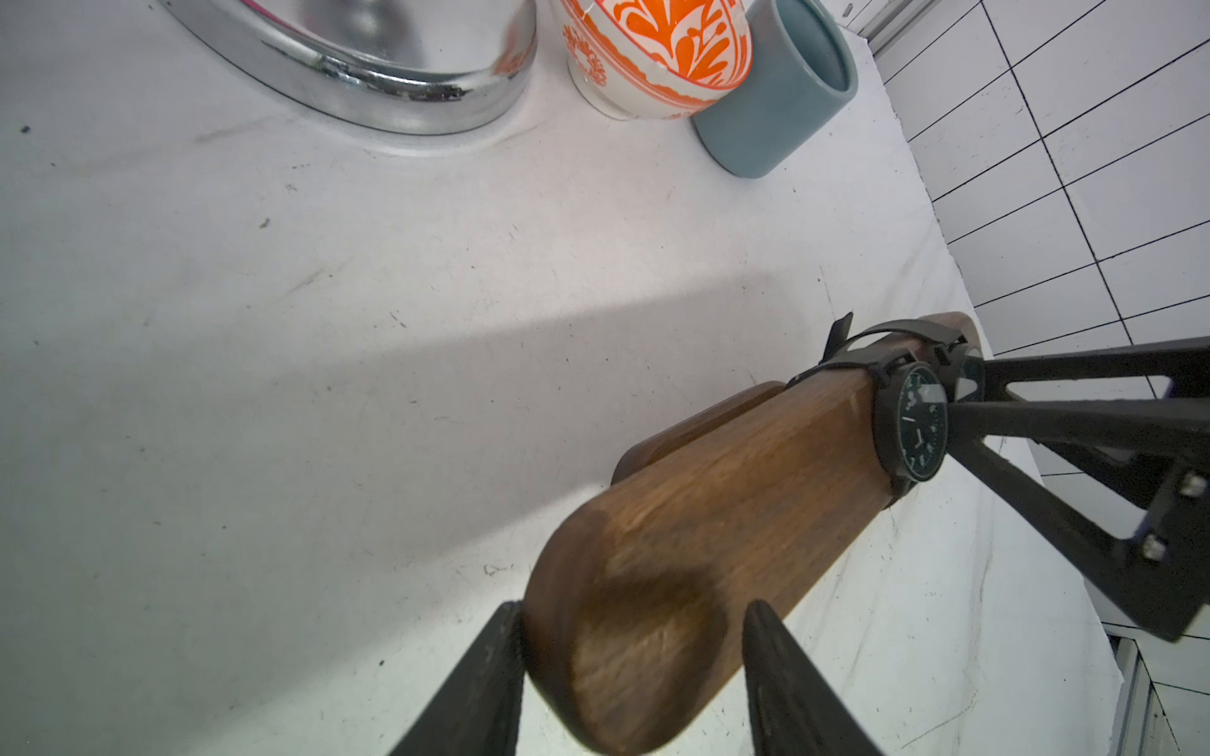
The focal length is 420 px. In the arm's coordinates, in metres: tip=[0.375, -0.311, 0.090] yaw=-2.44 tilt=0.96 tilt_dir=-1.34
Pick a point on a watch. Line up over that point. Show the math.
Watch: at (914, 424)
Going straight down, the gripper lands at: (626, 619)
Error right in the picture: about 0.103 m
Error up in the picture: about 0.051 m
Picture right, in the arm's axes = (cos(yaw), sin(yaw)) = (cos(-2.44), sin(-2.44)) = (-0.764, -0.645)
Picture up, in the arm's axes = (-sin(yaw), cos(yaw)) = (0.645, -0.764)
Move = error right * picture right + error up * picture up = 0.103 * (-0.764, -0.645) + 0.051 * (0.645, -0.764) = (-0.046, -0.105) m
New position = tip + move = (0.375, -0.311) + (-0.046, -0.105) = (0.329, -0.416) m
Distance to move = sqrt((-0.046)^2 + (-0.105)^2) = 0.115 m
Already lined up (within 0.02 m)? 0.115 >= 0.02, so no
